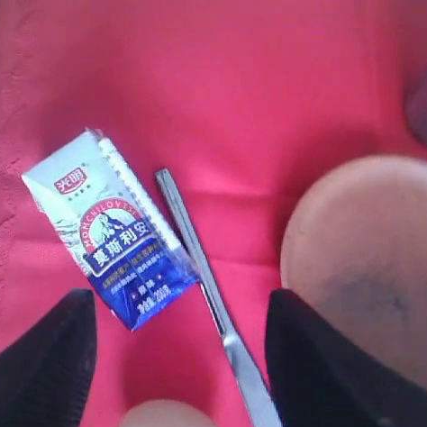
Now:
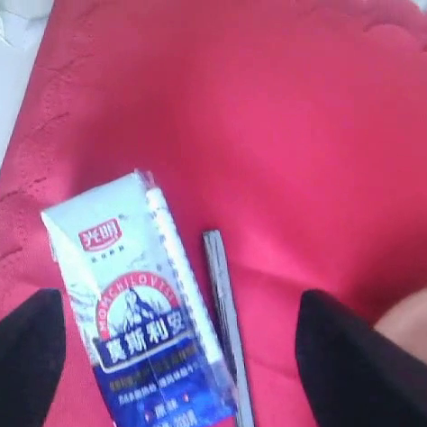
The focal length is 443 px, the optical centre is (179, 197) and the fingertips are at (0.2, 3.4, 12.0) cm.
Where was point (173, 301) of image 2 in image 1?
[136, 214]
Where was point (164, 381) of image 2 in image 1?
[140, 268]
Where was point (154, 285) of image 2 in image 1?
[119, 206]
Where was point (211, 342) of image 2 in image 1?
[170, 236]
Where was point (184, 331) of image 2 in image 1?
[148, 233]
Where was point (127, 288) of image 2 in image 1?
[99, 213]
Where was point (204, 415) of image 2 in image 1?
[175, 286]
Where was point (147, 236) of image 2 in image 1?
[106, 174]
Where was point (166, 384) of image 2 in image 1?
[142, 270]
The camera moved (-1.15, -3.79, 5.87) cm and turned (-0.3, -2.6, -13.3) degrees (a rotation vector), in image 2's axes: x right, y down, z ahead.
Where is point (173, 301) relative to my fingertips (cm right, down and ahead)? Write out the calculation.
In image 1: (136, 214)
Lens distortion: small
Without the rotation = (136, 214) rotated by (0.3, 2.6, 13.3) degrees = (154, 204)
Shift in y = 204 - 301 = -97 px
Pixels from centre = 204 - 197 = 7 px
Depth = (focal length * move down - pixels from centre * move ahead) / shift = (443 * (-3.79) - 7 * 5.87) / (-97) = (-1678.97 - 41.09) / (-97) = -1720.06 / (-97) = 17.7 cm
Right of the camera = (x - centre x) * depth / focal length = (173 - 179) * 17.7 / 443 = -0.2 cm
Down from the camera = (y - centre y) * depth / focal length = (301 - 197) * 17.7 / 443 = 4.2 cm
From the fingertips = (right, down, depth) - fingertips = (-0.2, 4.2, 17.7) - (0.2, 3.4, 12.0) = (-0.4, 0.8, 5.7) cm
Between the fingers? no
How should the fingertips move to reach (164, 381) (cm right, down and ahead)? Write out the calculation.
In image 1: (140, 268)
Lens distortion: small
Without the rotation = (140, 268) rotated by (0.3, 2.6, 13.3) degrees = (145, 257)
Shift in y = 257 - 381 = -124 px
Pixels from centre = 257 - 197 = 60 px
Depth = (focal length * move down - pixels from centre * move ahead) / shift = (443 * (-3.79) - 60 * 5.87) / (-124) = (-1678.97 - 352.2) / (-124) = -2031.17 / (-124) = 16.4 cm
Right of the camera = (x - centre x) * depth / focal length = (164 - 179) * 16.4 / 443 = -0.6 cm
Down from the camera = (y - centre y) * depth / focal length = (381 - 197) * 16.4 / 443 = 6.8 cm
From the fingertips = (right, down, depth) - fingertips = (-0.6, 6.8, 16.4) - (0.2, 3.4, 12.0) = (-0.8, 3.4, 4.4) cm
Between the fingers? no
